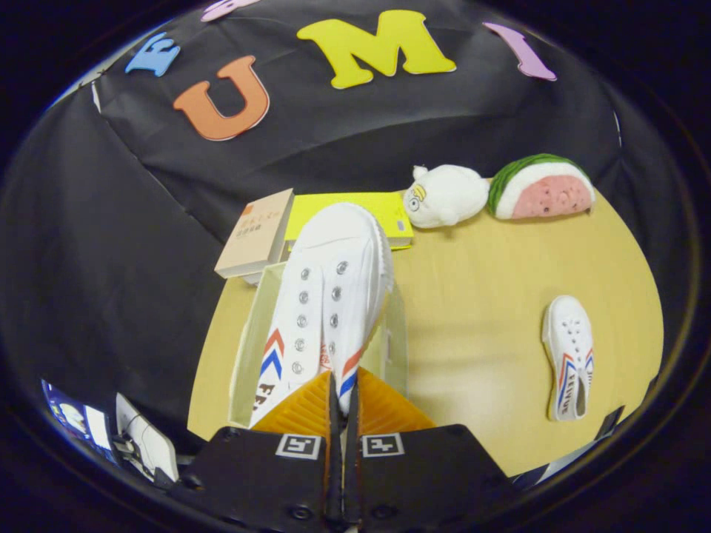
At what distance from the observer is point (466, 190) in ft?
1.380

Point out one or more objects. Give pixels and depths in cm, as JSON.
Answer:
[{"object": "white sneaker", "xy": [324, 295], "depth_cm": 14.6}, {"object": "black wall", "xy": [159, 185], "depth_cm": 59.3}, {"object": "open storage box", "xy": [246, 347], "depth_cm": 27.6}, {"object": "yellow table", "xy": [478, 347], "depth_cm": 31.9}]

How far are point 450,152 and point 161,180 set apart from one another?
996 mm

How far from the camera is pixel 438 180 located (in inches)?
17.24

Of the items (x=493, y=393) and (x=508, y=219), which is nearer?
(x=493, y=393)

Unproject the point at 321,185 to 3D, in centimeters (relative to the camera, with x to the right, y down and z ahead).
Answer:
(-10.7, -29.5, 71.1)

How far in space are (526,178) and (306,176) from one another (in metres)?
0.608

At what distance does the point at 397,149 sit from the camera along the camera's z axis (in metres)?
0.604

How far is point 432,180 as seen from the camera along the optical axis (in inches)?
17.50

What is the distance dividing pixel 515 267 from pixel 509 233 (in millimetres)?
100

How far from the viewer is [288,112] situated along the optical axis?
1.623ft

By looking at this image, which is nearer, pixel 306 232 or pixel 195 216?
pixel 306 232

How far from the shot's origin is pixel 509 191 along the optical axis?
394 mm

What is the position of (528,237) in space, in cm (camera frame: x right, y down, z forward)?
(36.5, -7.1, 40.0)

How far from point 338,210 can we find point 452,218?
340mm

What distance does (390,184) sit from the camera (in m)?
0.710

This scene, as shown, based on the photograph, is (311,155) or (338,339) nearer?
(338,339)

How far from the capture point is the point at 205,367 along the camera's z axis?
47.5 cm
